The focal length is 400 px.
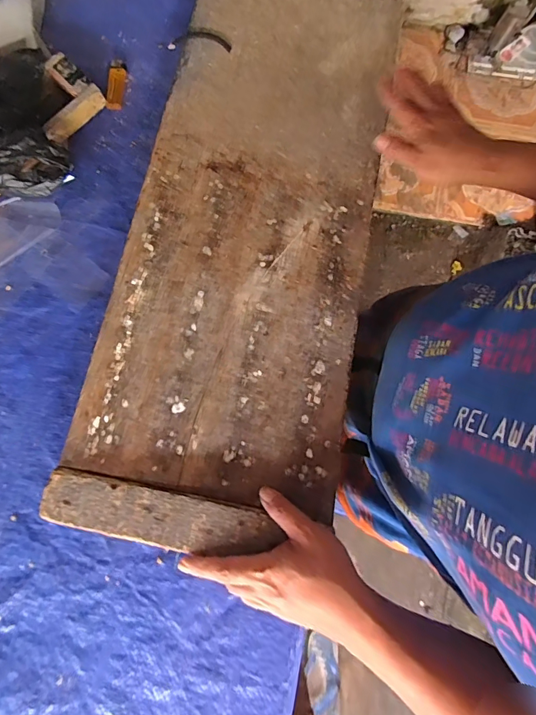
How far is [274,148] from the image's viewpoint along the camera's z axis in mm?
487

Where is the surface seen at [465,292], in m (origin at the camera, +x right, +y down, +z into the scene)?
(0.181, -0.067, 0.379)

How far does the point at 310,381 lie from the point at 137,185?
358 millimetres

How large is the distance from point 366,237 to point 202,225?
0.206m

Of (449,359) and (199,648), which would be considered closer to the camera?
(449,359)

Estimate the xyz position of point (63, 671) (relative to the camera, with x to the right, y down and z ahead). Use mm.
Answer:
(-221, 323, 489)

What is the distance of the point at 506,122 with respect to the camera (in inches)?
54.83

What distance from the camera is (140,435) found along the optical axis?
0.460 metres

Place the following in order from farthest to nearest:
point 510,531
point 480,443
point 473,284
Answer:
point 473,284, point 480,443, point 510,531

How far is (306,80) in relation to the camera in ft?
1.633

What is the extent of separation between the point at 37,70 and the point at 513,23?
5.274 ft

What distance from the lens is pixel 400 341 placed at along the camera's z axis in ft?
1.362

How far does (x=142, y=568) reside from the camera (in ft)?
1.623

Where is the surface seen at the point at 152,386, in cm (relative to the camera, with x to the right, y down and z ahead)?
(-13.4, 2.5, 46.5)

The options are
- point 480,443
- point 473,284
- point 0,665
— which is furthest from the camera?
point 0,665

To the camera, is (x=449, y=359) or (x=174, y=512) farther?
(x=174, y=512)

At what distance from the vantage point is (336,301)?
484 mm

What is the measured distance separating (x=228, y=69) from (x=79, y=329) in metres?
0.408

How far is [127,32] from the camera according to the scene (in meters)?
0.536

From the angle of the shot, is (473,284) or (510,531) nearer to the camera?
(510,531)

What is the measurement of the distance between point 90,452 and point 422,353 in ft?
1.170

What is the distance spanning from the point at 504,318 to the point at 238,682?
1.485ft

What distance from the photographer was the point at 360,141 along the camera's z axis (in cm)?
49.4
